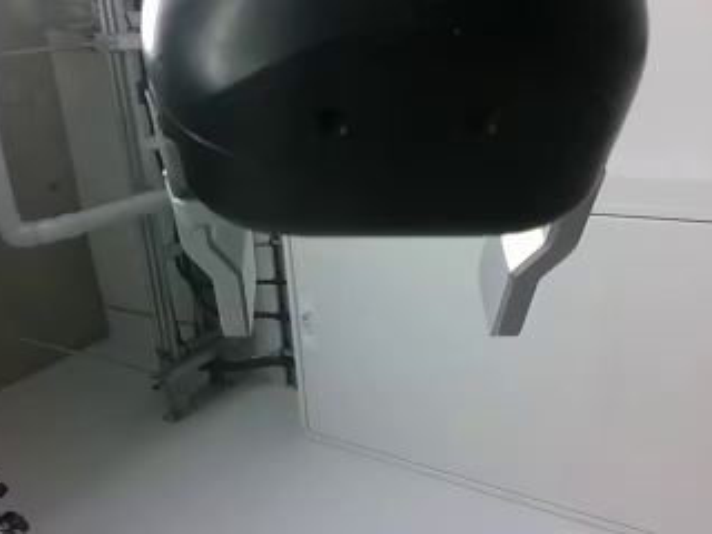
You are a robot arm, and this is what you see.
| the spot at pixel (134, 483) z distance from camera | 65.4 inches |
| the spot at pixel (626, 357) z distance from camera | 51.4 inches |
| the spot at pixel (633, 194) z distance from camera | 50.1 inches |
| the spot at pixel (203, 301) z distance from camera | 79.4 inches |
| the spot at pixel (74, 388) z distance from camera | 85.8 inches |
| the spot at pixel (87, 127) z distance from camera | 92.2 inches |
